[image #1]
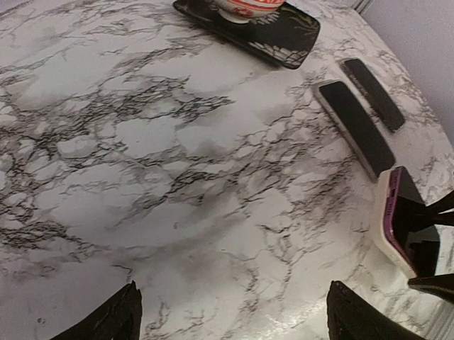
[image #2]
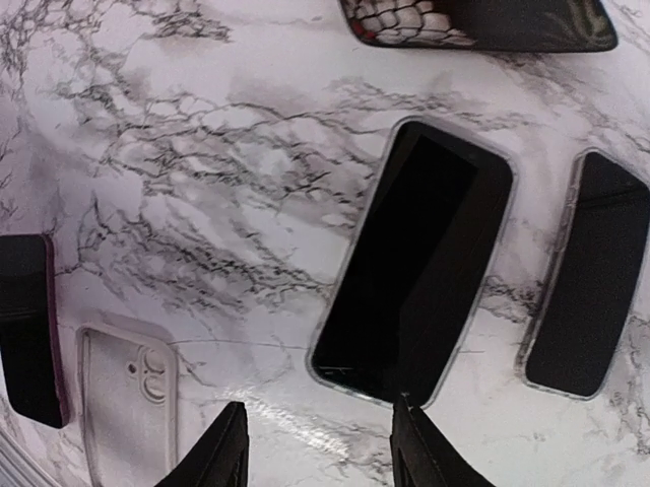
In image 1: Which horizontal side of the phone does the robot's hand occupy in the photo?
left

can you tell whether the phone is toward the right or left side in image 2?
left

